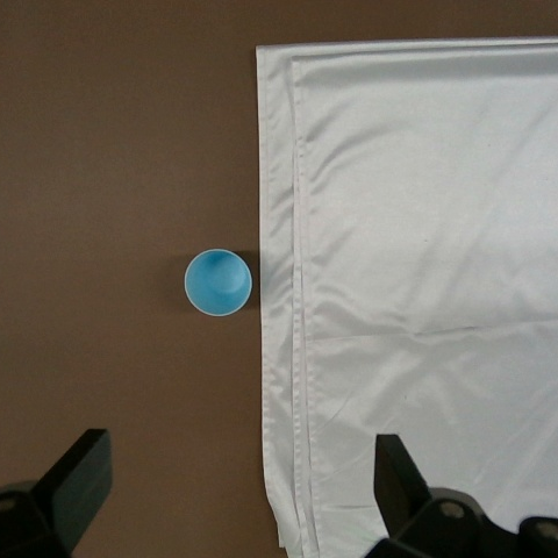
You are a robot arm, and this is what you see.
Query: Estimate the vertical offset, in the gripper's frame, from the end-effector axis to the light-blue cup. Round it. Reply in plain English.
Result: On the wrist cam picture, the light-blue cup is away from where the fingers aim, vertically, by 3 cm up.
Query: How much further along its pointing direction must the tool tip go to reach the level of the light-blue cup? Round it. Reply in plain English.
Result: Counting only the direction the gripper points, the light-blue cup is ahead of the jaw tips by 44 cm.
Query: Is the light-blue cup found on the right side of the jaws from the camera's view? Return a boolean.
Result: false
